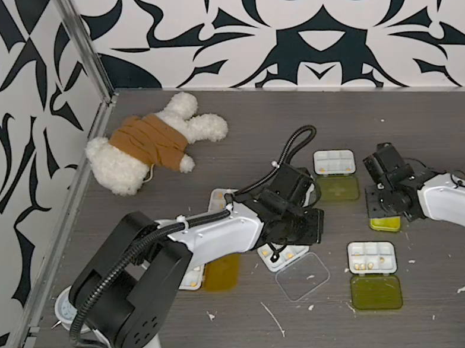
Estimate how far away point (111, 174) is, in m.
0.974
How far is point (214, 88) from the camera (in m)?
1.257
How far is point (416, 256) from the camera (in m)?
0.936
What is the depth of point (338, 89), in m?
1.272
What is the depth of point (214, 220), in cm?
58.7
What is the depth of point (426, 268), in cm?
93.0
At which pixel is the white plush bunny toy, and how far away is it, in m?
(122, 163), 0.976 m
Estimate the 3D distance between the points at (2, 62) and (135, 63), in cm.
38.0
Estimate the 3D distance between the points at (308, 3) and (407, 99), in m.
0.400
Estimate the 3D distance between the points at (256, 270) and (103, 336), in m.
0.467
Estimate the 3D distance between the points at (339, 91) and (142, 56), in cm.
53.7
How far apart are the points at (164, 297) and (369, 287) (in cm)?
51.7
